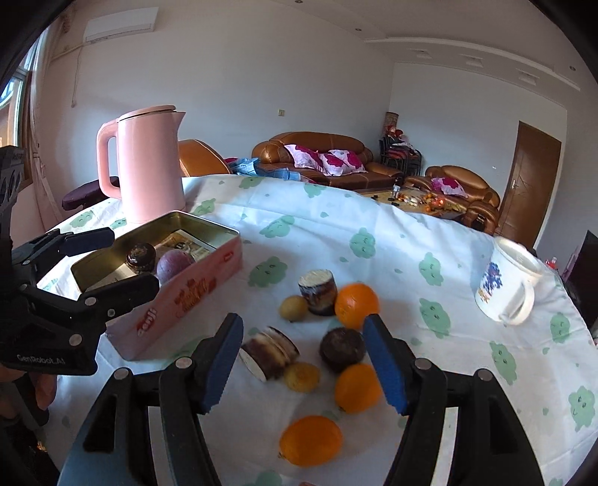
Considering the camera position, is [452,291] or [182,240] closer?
[452,291]

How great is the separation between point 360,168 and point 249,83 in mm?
1842

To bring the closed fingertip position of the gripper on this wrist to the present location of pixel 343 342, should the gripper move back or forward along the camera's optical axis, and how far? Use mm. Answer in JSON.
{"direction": "forward", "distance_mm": 51}

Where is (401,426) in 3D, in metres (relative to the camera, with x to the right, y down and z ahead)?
(0.079, 0.133, 0.132)

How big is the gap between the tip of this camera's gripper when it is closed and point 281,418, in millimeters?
84

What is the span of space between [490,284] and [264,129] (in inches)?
113.53

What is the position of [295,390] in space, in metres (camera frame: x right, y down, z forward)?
(-0.005, 0.101, 0.155)

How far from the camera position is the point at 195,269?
0.215 m

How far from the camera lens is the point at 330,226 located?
39.0 centimetres

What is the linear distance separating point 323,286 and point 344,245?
0.160 metres

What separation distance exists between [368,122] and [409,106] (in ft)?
3.210

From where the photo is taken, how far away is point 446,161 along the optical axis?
10.488 ft

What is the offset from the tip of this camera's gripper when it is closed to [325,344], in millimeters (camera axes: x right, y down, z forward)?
(19, 37, 55)

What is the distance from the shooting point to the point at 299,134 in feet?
8.616

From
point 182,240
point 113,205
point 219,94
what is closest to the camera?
point 182,240

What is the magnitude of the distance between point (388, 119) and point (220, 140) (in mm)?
3319

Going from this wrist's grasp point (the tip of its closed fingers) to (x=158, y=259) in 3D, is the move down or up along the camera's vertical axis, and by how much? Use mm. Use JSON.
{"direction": "up", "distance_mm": 34}

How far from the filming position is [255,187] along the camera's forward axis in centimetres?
44.0

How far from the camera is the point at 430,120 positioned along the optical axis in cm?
313.3

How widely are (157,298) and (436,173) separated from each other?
397.4 cm

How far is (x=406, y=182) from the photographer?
3.041 m

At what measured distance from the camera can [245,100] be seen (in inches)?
85.13

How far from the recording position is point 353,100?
3.076 m

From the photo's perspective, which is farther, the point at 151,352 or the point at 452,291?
the point at 452,291

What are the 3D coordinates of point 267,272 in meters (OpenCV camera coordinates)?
(-0.044, 0.019, 0.290)

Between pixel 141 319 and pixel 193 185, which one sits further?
pixel 193 185

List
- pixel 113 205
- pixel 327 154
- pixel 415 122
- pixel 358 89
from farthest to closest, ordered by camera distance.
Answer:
pixel 415 122 → pixel 358 89 → pixel 327 154 → pixel 113 205
